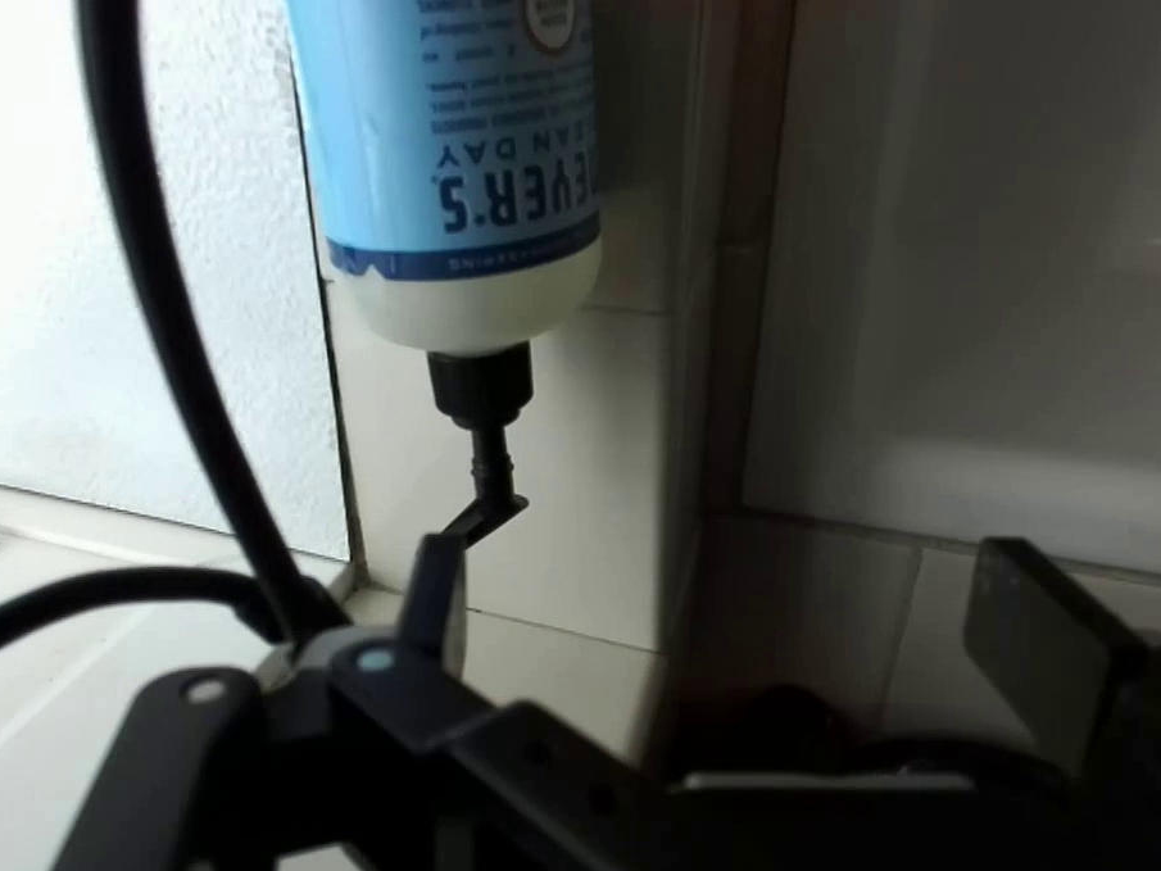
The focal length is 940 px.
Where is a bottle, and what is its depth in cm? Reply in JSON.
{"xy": [444, 81], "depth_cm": 17.3}
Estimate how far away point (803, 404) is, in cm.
35.4
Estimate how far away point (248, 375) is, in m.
0.315
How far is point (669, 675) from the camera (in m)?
0.336
